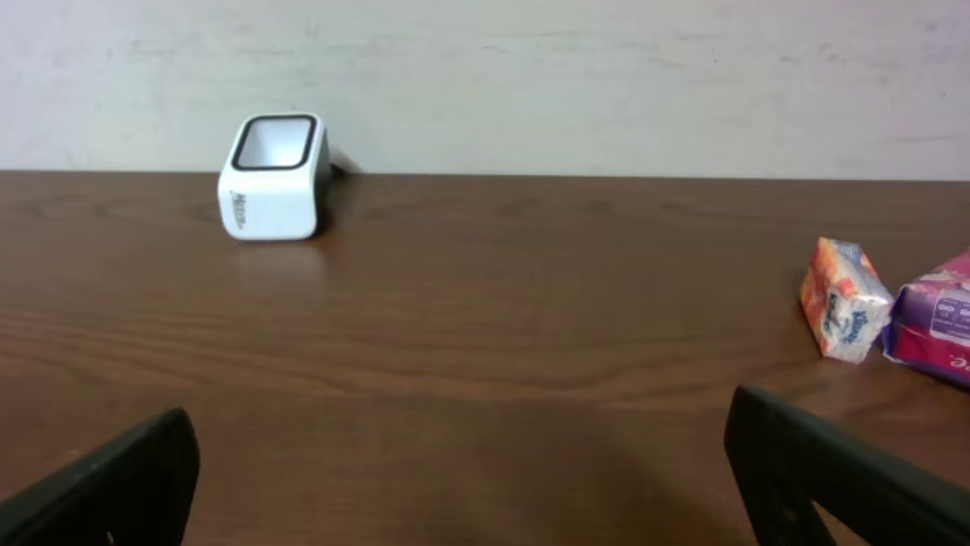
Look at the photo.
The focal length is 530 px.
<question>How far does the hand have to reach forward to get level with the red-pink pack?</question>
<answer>approximately 19.5 cm</answer>
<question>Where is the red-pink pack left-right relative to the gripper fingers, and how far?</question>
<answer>right by 28.7 cm</answer>
